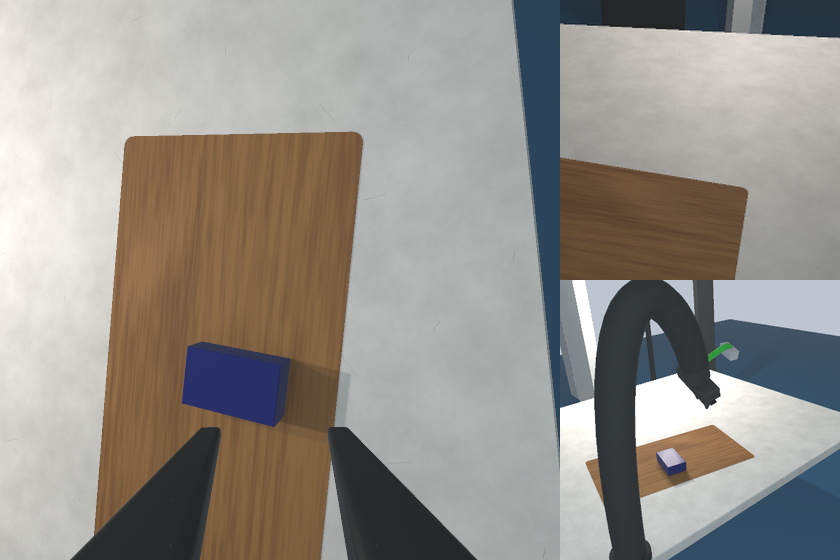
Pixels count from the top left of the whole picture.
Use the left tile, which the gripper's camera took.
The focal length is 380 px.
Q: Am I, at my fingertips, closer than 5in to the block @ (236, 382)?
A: No
